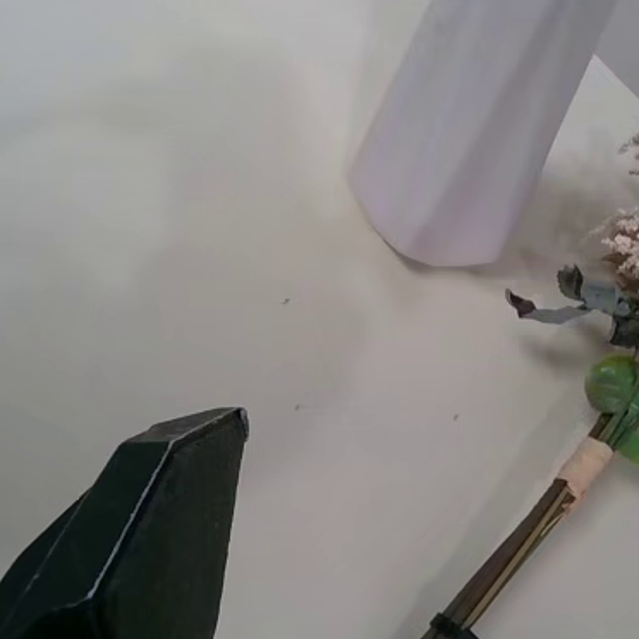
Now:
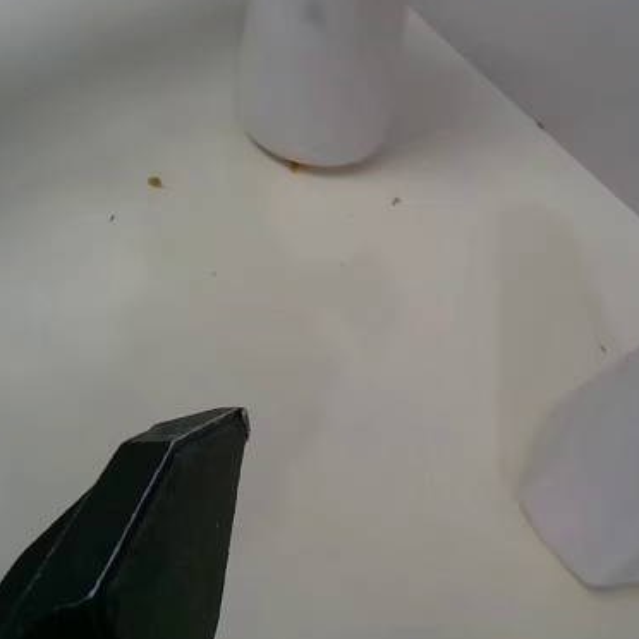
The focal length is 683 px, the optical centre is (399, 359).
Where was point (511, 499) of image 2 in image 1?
[353, 205]
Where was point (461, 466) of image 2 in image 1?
[309, 174]
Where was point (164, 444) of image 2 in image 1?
on the gripper
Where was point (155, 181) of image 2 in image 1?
out of view
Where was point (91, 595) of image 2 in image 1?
on the gripper
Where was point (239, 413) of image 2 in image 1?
on the gripper
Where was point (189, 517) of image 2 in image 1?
on the gripper
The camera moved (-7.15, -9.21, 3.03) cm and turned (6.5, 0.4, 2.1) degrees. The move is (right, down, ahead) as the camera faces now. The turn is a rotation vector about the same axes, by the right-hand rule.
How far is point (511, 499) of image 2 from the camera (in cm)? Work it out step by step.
Match in image 1: (353, 205)
Lens distortion: small
Corrected for the turn = (353, 205) rotated by (-6.5, -0.4, -2.1) degrees = (345, 286)
Parallax in y = 286 - 499 = -213 px
Pixels from centre = 286 - 359 = -73 px
Depth = (focal length × move down - pixels from centre × move ahead) / parallax = (683 × (-9.21) - (-73) × 3.03) / (-213) = (-6290.43 - (-221.19)) / (-213) = -6069.24 / (-213) = 28.5 cm
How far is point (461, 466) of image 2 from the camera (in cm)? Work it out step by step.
Match in image 1: (309, 174)
Lens distortion: small
Corrected for the turn = (309, 174) rotated by (-6.5, -0.4, -2.1) degrees = (301, 258)
Parallax in y = 258 - 466 = -208 px
Pixels from centre = 258 - 359 = -101 px
Depth = (focal length × move down - pixels from centre × move ahead) / parallax = (683 × (-9.21) - (-101) × 3.03) / (-208) = (-6290.43 - (-306.03)) / (-208) = -5984.4 / (-208) = 28.8 cm
